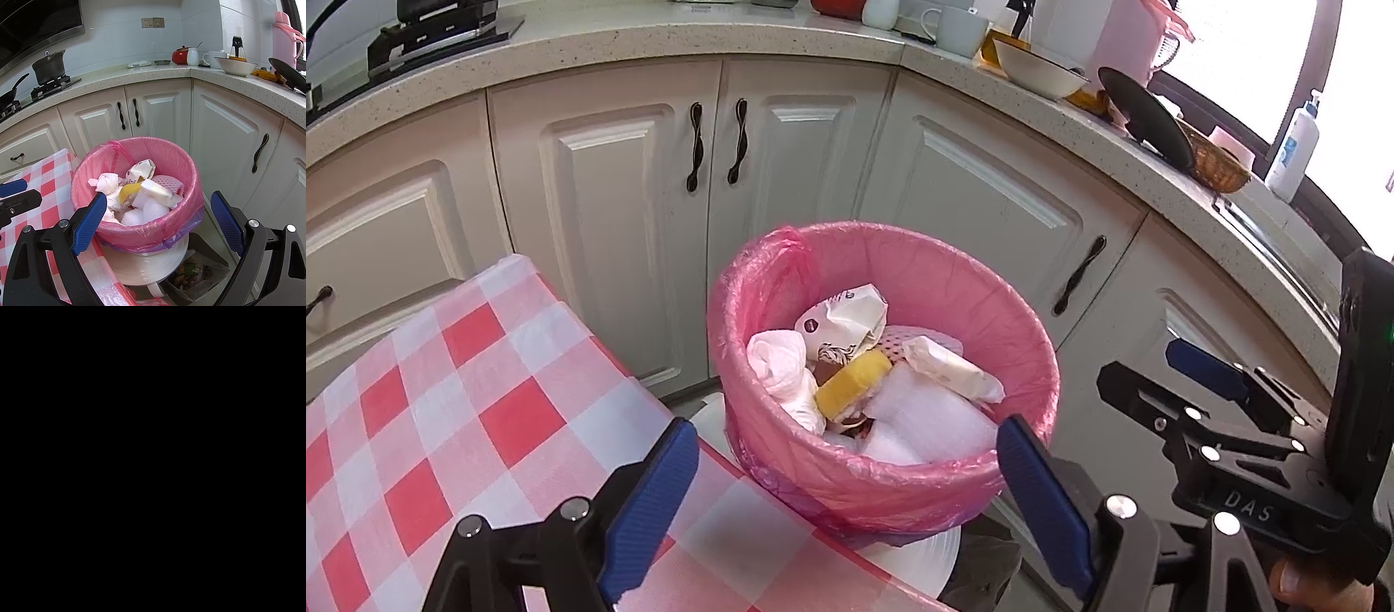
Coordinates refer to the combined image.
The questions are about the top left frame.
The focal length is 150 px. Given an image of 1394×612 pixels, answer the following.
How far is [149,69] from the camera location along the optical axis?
60.1 cm

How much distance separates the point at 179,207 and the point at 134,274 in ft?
0.820

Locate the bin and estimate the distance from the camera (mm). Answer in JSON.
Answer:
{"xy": [134, 188], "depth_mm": 298}

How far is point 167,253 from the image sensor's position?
1.007ft

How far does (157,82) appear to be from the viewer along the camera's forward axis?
0.546 meters

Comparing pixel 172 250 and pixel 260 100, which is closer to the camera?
pixel 260 100

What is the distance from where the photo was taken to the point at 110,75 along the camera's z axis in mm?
603

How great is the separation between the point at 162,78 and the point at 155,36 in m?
0.668

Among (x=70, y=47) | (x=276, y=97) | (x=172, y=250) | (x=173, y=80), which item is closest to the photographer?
(x=276, y=97)

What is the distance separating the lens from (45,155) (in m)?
0.587

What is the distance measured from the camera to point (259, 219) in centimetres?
33.4

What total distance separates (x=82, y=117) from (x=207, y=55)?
655 millimetres

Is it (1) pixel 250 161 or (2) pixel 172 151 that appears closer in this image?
(2) pixel 172 151

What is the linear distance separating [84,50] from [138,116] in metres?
0.765

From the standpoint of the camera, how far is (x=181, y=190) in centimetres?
30.8

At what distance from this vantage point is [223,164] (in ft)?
1.703

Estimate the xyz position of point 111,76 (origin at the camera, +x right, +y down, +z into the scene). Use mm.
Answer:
(-174, -311, 516)

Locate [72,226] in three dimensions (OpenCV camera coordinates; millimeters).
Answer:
(-49, 44, 69)
